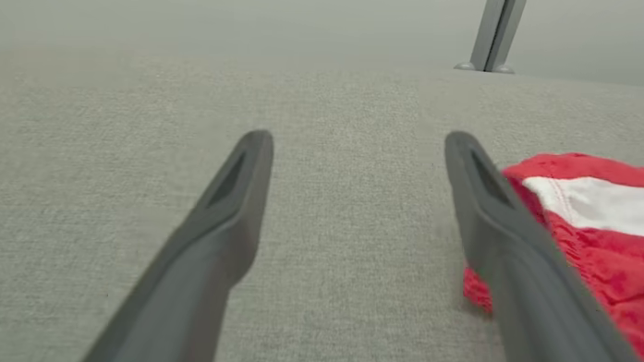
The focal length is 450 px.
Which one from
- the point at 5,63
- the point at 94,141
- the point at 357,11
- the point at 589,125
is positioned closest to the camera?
the point at 94,141

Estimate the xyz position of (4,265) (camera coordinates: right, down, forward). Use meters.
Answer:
(-0.158, 0.041, 0.250)

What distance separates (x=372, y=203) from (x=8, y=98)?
0.979 feet

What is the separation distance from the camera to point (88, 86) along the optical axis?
0.39m

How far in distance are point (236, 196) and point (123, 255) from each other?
193 millimetres

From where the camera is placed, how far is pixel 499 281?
0.08 metres

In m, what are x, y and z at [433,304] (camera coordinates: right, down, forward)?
(0.057, 0.062, 0.237)

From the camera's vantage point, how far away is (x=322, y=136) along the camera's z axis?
1.116 feet

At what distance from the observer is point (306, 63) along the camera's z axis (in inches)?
17.47

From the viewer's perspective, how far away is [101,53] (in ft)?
1.46

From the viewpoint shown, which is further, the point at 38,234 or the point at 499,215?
the point at 38,234

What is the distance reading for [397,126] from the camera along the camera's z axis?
355 millimetres

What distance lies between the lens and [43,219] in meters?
0.27

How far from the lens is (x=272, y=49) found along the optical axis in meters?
0.76

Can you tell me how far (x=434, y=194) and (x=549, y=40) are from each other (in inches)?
22.63

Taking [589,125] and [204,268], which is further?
[589,125]

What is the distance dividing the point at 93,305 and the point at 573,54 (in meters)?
0.78

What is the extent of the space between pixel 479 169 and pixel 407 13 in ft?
2.20

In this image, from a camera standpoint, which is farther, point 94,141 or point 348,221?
point 94,141

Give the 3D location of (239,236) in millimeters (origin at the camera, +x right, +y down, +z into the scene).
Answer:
(-14, 9, 84)

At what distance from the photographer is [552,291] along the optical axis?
0.215 ft

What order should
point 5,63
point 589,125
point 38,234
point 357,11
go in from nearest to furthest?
1. point 38,234
2. point 589,125
3. point 5,63
4. point 357,11

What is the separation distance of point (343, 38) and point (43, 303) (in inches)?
23.68
